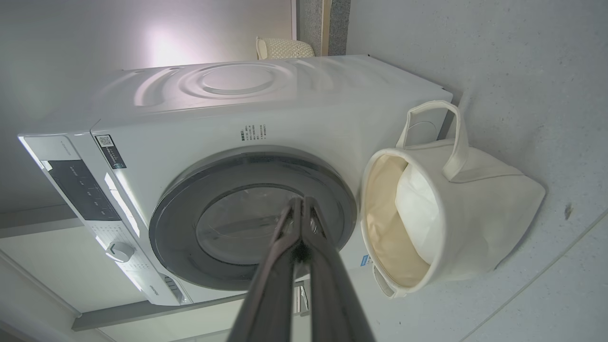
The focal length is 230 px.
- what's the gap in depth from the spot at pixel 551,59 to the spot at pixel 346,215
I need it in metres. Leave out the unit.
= 0.225
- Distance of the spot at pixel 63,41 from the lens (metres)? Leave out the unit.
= 0.964
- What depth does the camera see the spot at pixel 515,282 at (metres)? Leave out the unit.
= 0.420
